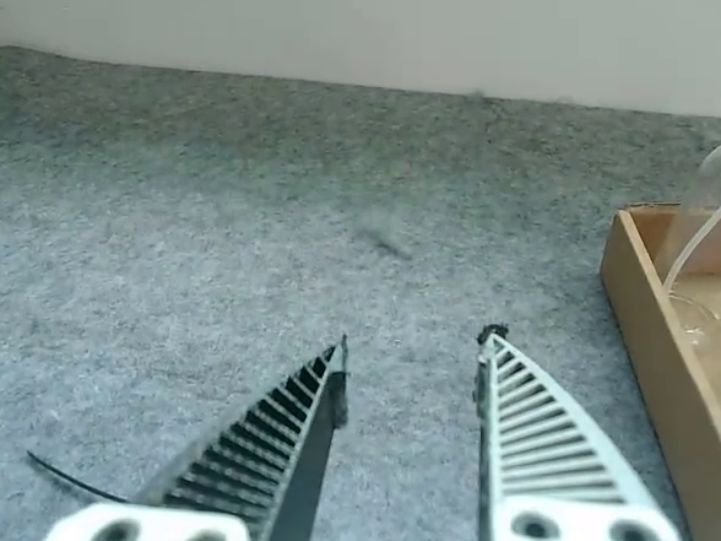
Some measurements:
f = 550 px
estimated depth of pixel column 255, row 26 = 436 millimeters
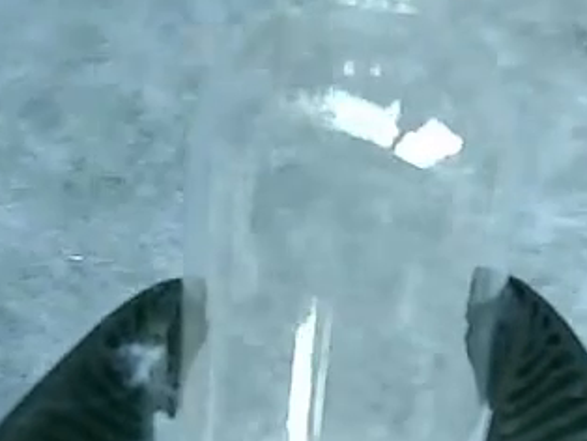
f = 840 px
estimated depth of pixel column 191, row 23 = 162 millimeters
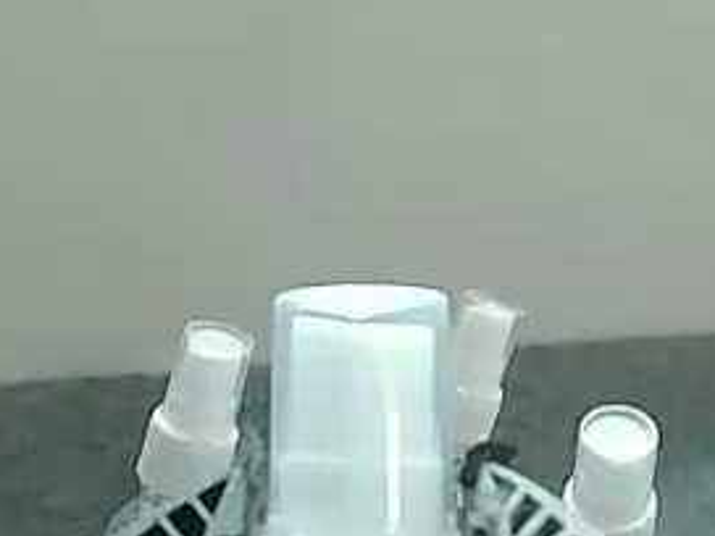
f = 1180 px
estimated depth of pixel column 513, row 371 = 568 millimeters
